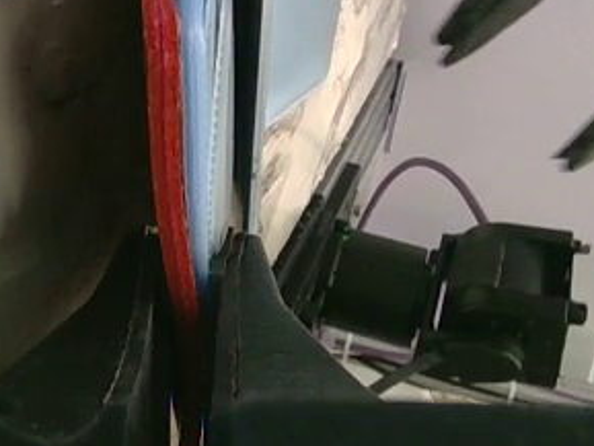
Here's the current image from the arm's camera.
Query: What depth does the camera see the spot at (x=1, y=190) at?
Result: Approx. 0.110 m
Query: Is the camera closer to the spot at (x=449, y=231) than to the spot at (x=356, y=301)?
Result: No
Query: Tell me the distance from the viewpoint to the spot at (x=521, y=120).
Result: Approx. 0.743 m
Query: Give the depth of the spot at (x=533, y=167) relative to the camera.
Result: Approx. 0.759 m
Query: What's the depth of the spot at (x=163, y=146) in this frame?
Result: Approx. 0.096 m
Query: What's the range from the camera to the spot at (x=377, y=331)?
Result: Approx. 0.480 m
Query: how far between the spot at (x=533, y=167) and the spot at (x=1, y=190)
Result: Approx. 0.700 m
